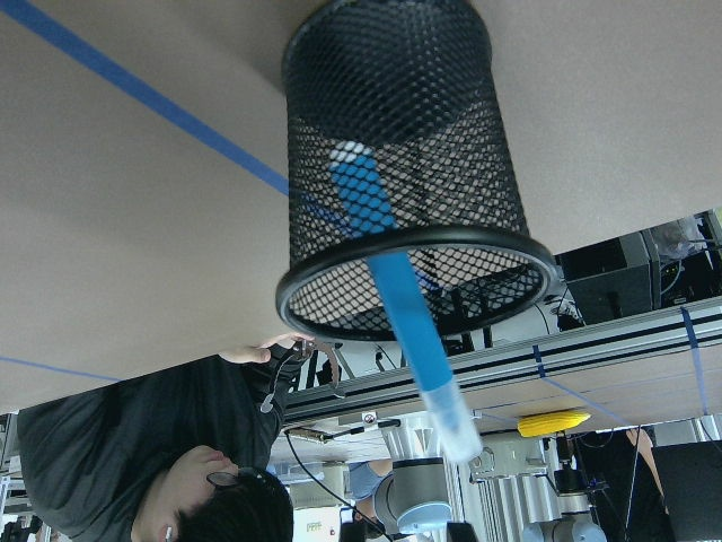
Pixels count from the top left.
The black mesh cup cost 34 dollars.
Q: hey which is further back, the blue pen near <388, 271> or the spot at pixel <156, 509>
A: spot at pixel <156, 509>
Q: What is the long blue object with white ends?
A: It looks like a marker or pen.
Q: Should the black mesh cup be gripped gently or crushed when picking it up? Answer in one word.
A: Gently
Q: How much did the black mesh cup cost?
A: 34 dollars
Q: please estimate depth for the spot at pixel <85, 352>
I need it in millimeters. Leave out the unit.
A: 512
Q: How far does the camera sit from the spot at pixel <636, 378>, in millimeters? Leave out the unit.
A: 1108
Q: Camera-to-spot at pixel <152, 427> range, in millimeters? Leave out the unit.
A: 926
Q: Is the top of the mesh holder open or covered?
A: The top of the mesh holder is open.
